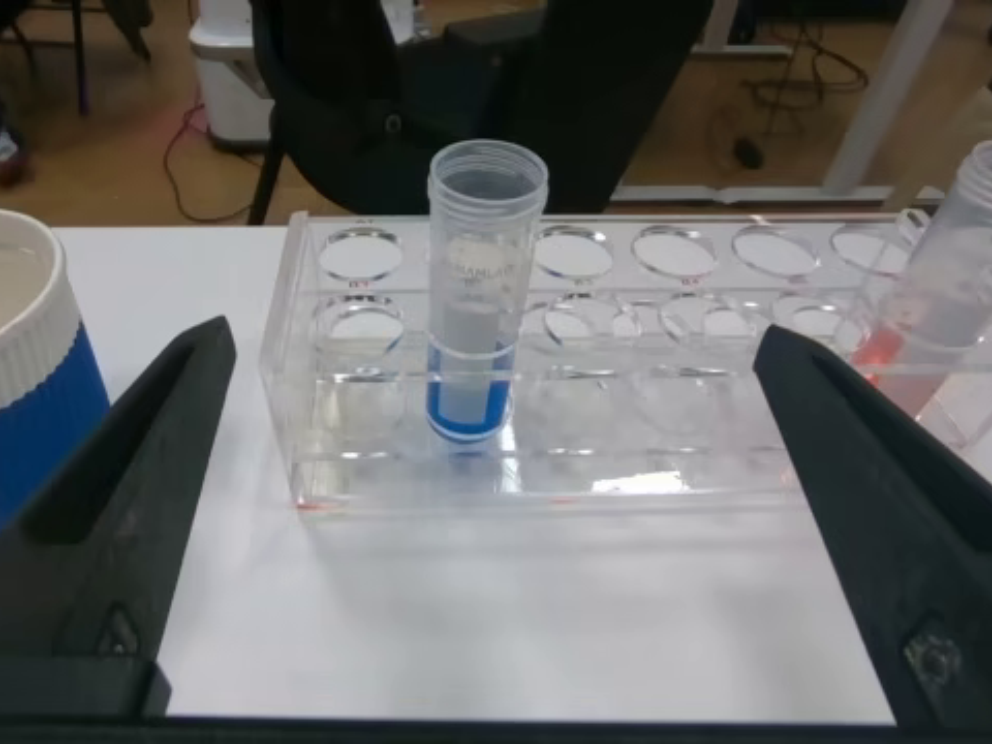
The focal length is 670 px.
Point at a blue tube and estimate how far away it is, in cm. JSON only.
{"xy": [480, 290], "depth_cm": 17.6}
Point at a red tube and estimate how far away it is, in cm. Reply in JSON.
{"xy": [984, 261], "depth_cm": 18.0}
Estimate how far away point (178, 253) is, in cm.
33.4
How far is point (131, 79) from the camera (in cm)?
214.6
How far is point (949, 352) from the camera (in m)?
0.20
